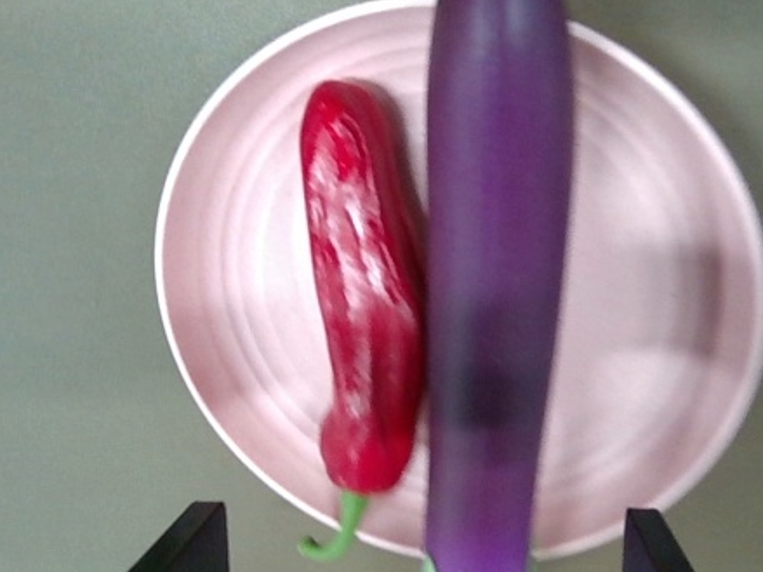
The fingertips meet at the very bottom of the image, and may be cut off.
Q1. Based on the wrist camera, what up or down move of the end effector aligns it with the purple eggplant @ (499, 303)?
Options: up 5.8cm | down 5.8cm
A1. up 5.8cm

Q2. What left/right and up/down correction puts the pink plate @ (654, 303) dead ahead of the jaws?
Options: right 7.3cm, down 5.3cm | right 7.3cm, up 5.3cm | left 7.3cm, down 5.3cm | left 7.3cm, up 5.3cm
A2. right 7.3cm, up 5.3cm

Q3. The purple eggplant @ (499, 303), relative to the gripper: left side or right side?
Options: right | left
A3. right

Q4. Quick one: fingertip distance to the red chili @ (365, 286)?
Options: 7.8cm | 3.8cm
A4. 7.8cm

